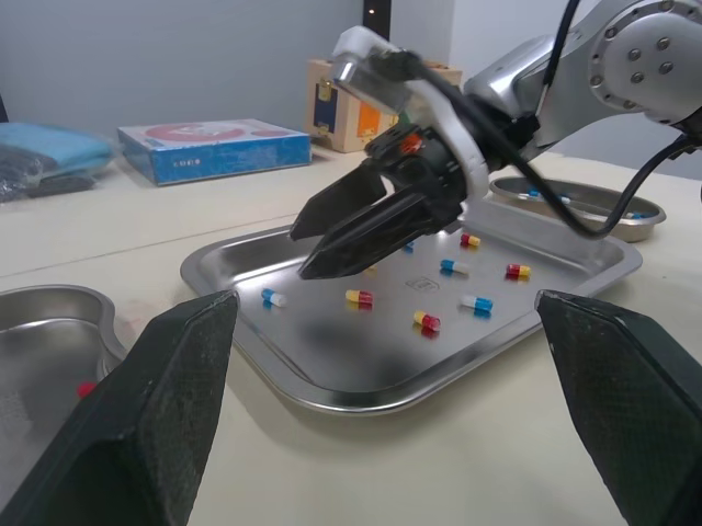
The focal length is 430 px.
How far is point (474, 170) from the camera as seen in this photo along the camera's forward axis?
221 mm

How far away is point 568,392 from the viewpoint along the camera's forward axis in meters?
0.089

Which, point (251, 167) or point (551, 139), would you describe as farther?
point (251, 167)

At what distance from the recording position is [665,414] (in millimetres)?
63

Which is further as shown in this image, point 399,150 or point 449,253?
point 449,253

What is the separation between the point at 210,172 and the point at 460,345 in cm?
43.9

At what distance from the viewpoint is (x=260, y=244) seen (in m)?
0.340

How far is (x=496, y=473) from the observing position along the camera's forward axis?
0.172 metres

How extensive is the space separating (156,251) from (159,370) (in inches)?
13.05

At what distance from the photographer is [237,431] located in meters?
0.187

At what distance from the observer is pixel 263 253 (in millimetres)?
341

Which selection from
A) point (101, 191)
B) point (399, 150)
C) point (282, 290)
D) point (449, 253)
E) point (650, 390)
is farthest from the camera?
point (101, 191)

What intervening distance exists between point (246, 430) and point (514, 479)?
11.2cm

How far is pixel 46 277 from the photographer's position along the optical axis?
1.041 ft

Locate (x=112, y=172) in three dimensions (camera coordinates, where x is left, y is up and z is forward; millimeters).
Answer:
(332, 124, 594)

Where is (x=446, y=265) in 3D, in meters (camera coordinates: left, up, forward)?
(-0.072, -0.002, 0.342)

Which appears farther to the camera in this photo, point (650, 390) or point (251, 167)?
point (251, 167)

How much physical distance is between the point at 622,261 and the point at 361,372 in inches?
8.46

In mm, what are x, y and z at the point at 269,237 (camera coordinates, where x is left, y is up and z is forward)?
(67, 20, 345)

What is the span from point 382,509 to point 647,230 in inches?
14.70

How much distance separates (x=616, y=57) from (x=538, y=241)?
189 mm

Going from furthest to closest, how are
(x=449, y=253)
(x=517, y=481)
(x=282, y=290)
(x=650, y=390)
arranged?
(x=449, y=253) > (x=282, y=290) > (x=517, y=481) > (x=650, y=390)

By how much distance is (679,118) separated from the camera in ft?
0.732
